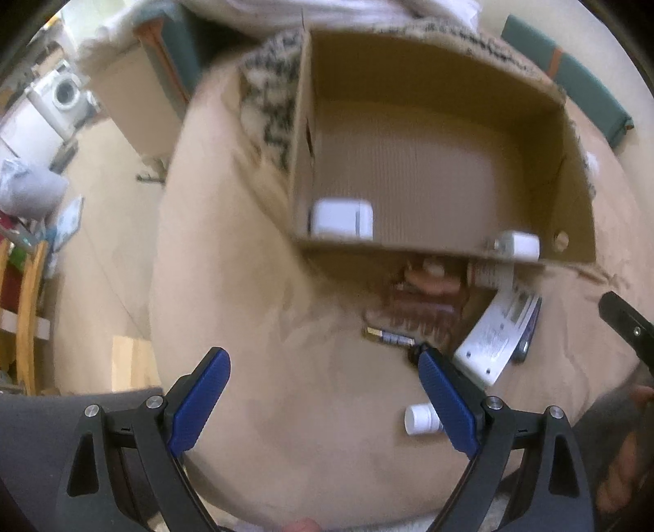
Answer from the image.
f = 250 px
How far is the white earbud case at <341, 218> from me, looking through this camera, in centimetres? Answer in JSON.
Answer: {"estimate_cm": 21.5}
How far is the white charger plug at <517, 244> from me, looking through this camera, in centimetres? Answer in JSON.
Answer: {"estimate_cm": 19.3}
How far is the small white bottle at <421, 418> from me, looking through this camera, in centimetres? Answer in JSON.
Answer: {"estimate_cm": 16.2}
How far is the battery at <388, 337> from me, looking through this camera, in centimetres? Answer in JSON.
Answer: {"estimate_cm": 20.1}
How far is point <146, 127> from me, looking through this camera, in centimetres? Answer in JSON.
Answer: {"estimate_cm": 56.5}
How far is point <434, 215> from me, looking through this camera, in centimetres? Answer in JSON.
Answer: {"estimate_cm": 23.2}
